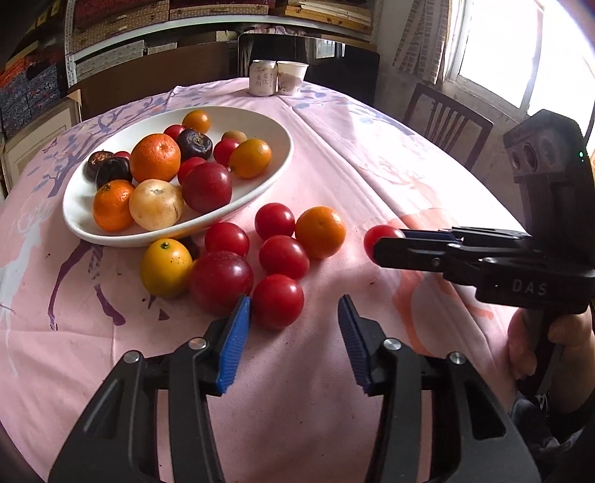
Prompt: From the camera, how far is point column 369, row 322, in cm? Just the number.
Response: 9.1

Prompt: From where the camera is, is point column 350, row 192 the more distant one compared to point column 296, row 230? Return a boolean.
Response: True

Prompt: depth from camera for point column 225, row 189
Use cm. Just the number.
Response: 16.0

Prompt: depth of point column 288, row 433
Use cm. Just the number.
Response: 8.8

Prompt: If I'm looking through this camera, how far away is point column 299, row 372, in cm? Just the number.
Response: 11.2

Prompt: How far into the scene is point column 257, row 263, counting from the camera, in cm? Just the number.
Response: 15.9

